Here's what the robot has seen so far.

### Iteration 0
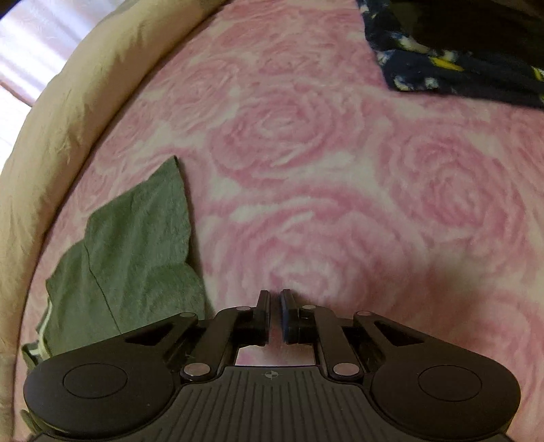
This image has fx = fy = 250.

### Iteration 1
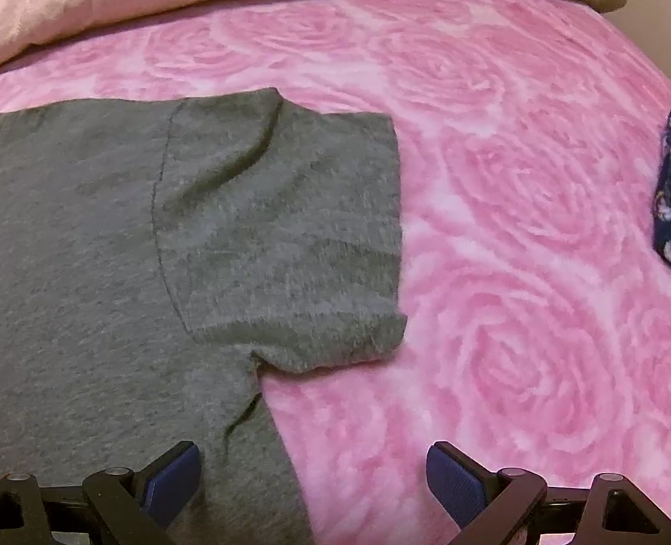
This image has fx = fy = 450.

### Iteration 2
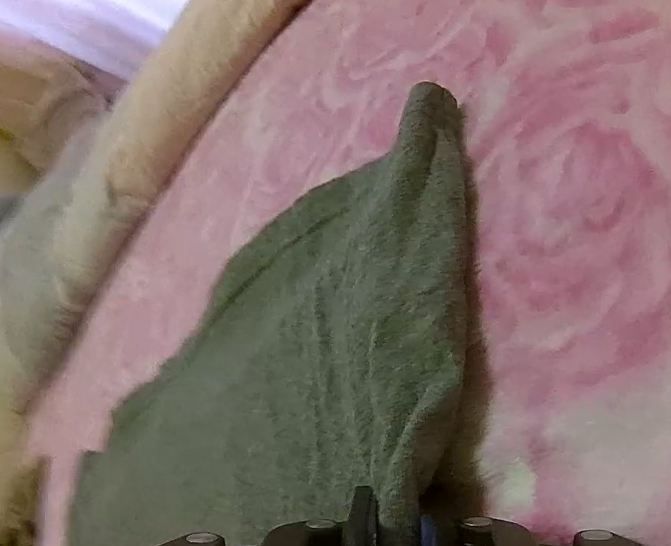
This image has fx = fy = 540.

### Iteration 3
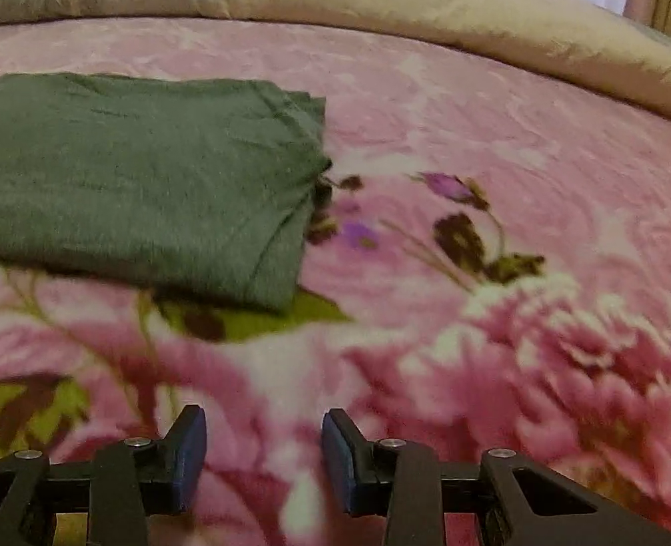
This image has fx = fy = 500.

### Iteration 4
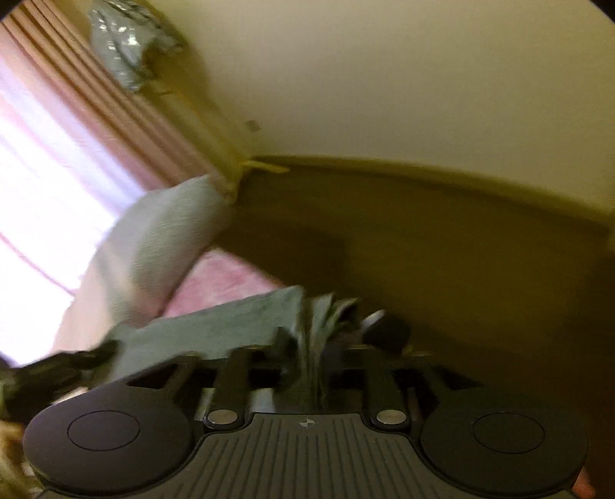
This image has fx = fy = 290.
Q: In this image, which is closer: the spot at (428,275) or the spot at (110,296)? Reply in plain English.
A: The spot at (110,296) is nearer the lens.
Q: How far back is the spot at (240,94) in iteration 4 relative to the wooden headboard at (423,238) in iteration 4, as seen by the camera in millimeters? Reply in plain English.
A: It's 350 mm deeper.
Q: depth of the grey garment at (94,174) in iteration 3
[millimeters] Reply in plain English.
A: Estimated at 247 mm.
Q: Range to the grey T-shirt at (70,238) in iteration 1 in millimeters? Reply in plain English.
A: I'd say 217 mm.
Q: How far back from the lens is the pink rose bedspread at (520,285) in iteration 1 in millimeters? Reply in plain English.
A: Close to 226 mm.
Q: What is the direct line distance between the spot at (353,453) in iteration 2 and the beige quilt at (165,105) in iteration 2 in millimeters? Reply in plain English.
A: Approximately 608 mm.
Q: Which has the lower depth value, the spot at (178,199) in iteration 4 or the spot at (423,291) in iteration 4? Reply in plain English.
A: Should be the spot at (178,199) in iteration 4.
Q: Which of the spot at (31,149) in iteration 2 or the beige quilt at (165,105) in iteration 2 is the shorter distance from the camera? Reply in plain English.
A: The beige quilt at (165,105) in iteration 2 is nearer.
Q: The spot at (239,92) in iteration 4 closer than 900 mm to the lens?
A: No
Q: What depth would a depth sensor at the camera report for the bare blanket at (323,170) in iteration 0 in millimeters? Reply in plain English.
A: Somewhere near 185 mm.
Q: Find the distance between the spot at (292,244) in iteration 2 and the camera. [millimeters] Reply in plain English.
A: 248 mm from the camera.
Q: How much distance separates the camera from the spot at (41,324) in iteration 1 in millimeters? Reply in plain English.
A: 189 mm.
